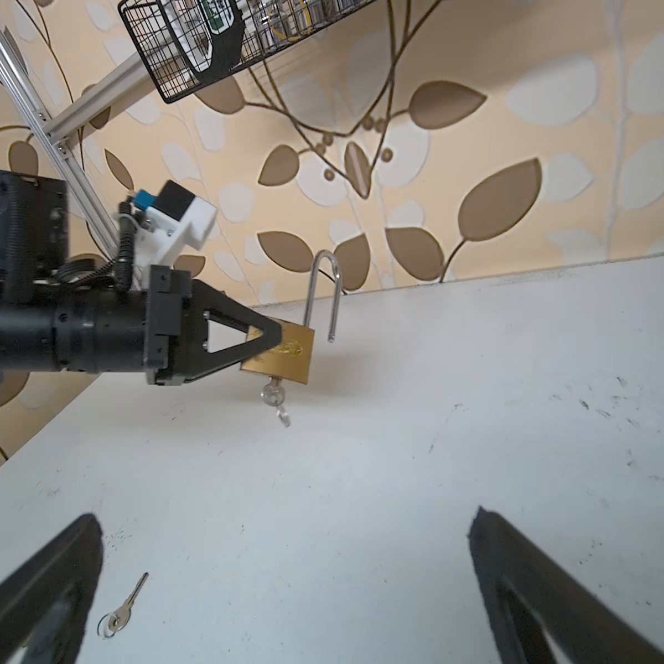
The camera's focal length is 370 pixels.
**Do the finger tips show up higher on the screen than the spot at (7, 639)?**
yes

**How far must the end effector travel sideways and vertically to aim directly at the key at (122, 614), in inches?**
left by 5.5 / down by 10.2

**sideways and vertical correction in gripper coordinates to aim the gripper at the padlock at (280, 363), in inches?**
left by 0.1 / down by 3.0

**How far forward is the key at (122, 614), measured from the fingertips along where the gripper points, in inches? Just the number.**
4.6

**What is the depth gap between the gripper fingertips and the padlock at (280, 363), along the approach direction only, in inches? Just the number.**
7.6

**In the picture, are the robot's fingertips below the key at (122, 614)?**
no

